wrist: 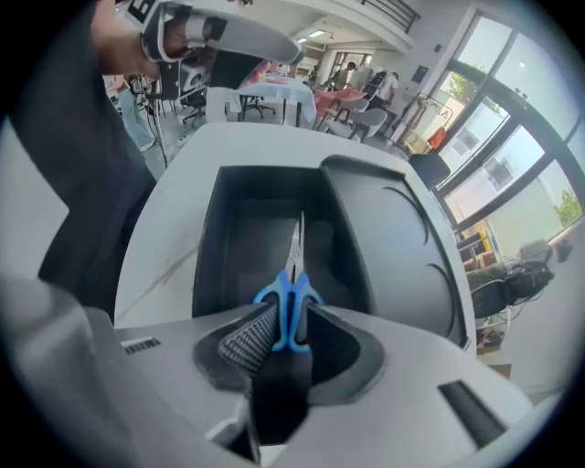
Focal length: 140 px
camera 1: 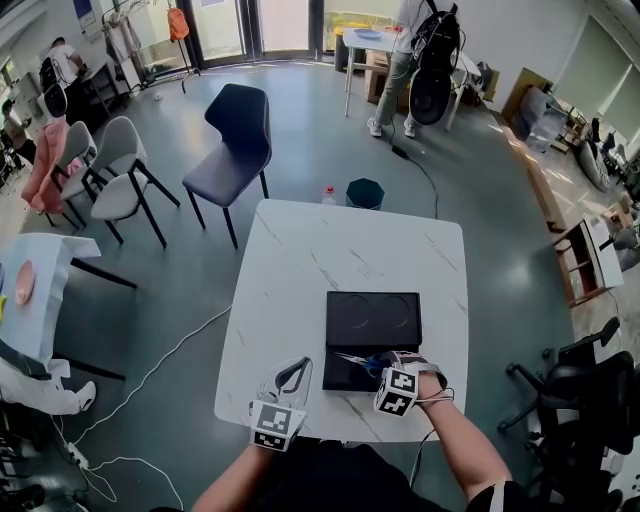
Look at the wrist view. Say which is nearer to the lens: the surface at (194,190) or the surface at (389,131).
the surface at (194,190)
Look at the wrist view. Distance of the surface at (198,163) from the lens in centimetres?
20.4 centimeters
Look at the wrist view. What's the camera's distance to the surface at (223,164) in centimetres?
21.1 centimeters
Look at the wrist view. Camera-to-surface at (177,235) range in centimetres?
14.6 centimeters
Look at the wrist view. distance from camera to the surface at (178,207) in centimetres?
16.2 centimeters
